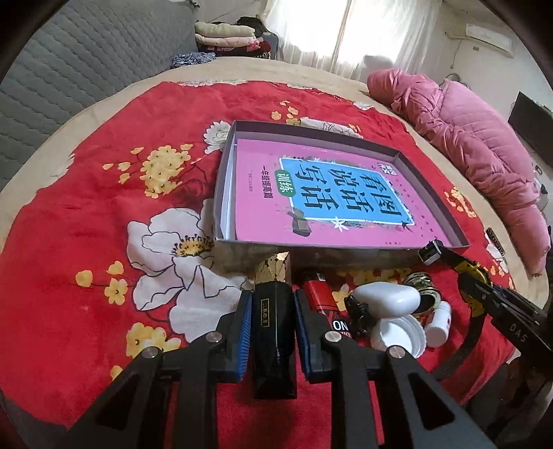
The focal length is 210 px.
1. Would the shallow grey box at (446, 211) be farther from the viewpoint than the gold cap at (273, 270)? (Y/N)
Y
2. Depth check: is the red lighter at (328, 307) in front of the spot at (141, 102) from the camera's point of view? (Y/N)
Y
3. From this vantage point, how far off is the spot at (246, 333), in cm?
about 8.8 cm
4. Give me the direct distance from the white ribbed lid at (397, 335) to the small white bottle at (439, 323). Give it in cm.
about 4.2 cm
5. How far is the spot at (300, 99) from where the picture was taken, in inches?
about 17.6 in
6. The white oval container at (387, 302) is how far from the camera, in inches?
about 5.2 in
